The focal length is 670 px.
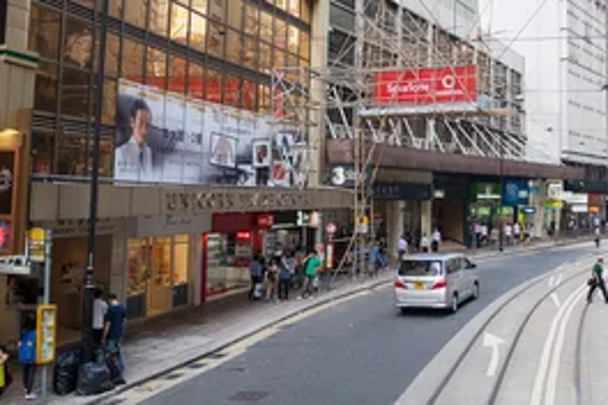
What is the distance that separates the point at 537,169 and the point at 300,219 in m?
29.7

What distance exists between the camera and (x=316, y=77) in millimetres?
29786

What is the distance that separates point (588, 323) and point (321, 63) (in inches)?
683

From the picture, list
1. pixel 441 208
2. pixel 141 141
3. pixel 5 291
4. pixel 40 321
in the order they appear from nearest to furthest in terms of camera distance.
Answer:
pixel 40 321 → pixel 5 291 → pixel 141 141 → pixel 441 208

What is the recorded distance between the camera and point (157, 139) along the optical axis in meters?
21.2

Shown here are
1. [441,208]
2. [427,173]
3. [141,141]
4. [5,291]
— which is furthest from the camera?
[441,208]

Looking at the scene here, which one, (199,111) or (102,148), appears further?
(199,111)

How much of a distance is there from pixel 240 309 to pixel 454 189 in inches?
1208

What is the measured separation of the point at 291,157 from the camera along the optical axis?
28613 mm

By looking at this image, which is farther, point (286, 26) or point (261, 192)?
point (286, 26)

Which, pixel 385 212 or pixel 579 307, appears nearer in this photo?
pixel 579 307

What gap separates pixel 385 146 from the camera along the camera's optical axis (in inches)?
1360

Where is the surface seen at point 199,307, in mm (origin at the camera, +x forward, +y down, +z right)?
(23973, 3419, -3297)

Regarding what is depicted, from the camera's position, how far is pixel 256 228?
25849 mm

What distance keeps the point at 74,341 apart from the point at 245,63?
11.6 m

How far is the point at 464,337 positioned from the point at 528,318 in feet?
12.0

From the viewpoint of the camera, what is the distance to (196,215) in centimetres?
2191

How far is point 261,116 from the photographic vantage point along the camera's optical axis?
26.5 m

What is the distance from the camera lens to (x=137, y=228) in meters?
19.7

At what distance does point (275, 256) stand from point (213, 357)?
36.8ft

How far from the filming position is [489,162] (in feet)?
145

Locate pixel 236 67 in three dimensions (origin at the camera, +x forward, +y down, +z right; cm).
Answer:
(2533, -504, -238)

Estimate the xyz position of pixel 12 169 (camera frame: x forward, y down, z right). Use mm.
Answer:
(13782, -700, -5283)
